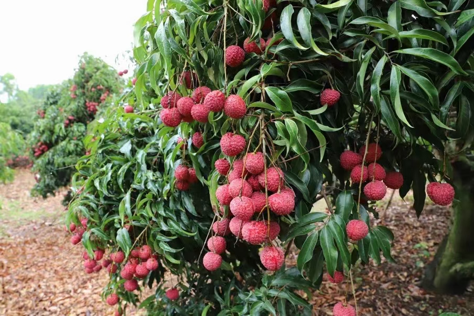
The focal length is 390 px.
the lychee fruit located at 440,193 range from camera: 59.4 cm.
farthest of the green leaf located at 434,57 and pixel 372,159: Pixel 372,159.
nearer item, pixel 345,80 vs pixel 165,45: Pixel 165,45.
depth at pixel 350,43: 56.2 cm.
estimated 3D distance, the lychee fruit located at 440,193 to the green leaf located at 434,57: 22.0 cm.
